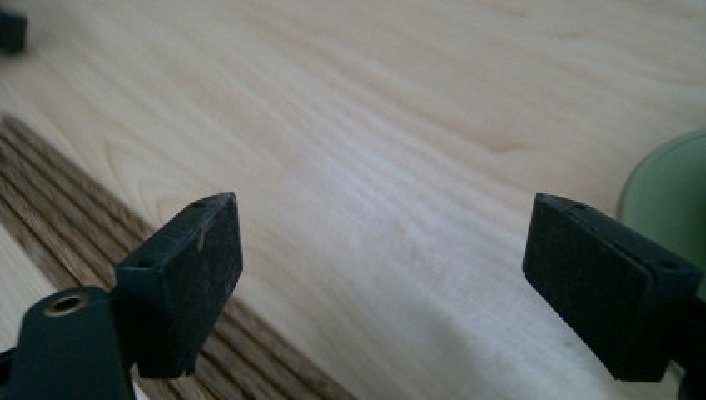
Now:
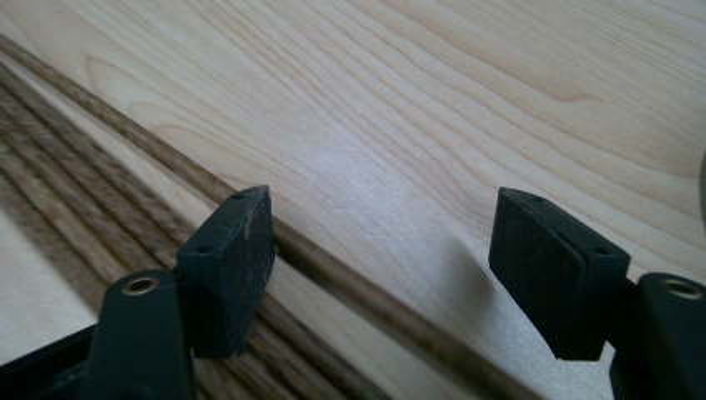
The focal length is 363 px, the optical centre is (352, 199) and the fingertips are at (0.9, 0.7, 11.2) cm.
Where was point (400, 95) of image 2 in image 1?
[358, 158]
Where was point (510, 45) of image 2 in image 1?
[454, 105]
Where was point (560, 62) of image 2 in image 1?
[498, 116]
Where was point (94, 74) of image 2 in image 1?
[112, 159]
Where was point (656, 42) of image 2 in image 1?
[585, 91]
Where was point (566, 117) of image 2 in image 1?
[501, 166]
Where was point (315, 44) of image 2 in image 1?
[288, 119]
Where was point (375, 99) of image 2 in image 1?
[337, 162]
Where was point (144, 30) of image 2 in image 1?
[151, 118]
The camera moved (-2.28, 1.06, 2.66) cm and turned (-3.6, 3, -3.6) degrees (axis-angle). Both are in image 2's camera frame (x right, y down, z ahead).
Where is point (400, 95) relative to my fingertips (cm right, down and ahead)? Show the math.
Match in image 1: (358, 158)
Lens distortion: small
Corrected for the turn = (358, 158) rotated by (3.6, -3, 3.6) degrees = (342, 135)
Disparity in x = 342 - 400 = -58 px
Pixels from centre = 342 - 352 = -10 px
Depth = (focal length * move right - pixels from centre * move ahead) / disparity = (363 * (-2.28) - (-10) * 2.66) / (-58) = (-827.64 - (-26.6)) / (-58) = -801.04 / (-58) = 13.8 cm
Right of the camera = (x - centre x) * depth / focal length = (400 - 352) * 13.8 / 363 = 1.8 cm
Down from the camera = (y - centre y) * depth / focal length = (95 - 199) * 13.8 / 363 = -4.0 cm
Offset = (right, down, depth) - fingertips = (1.8, -4.0, 13.8) - (0.9, 0.7, 11.2) = (0.9, -4.7, 2.6) cm
Would the fingertips close on that exact spot? no
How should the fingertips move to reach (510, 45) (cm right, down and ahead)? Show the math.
Match in image 1: (454, 105)
Lens distortion: small
Corrected for the turn = (454, 105) rotated by (3.6, -3, 3.6) degrees = (442, 88)
Disparity in x = 442 - 510 = -68 px
Pixels from centre = 442 - 352 = 90 px
Depth = (focal length * move right - pixels from centre * move ahead) / disparity = (363 * (-2.28) - 90 * 2.66) / (-68) = (-827.64 - 239.4) / (-68) = -1067.04 / (-68) = 15.7 cm
Right of the camera = (x - centre x) * depth / focal length = (510 - 352) * 15.7 / 363 = 6.8 cm
Down from the camera = (y - centre y) * depth / focal length = (45 - 199) * 15.7 / 363 = -6.7 cm
Offset = (right, down, depth) - fingertips = (6.8, -6.7, 15.7) - (0.9, 0.7, 11.2) = (5.9, -7.4, 4.5) cm
Would the fingertips close on that exact spot? no
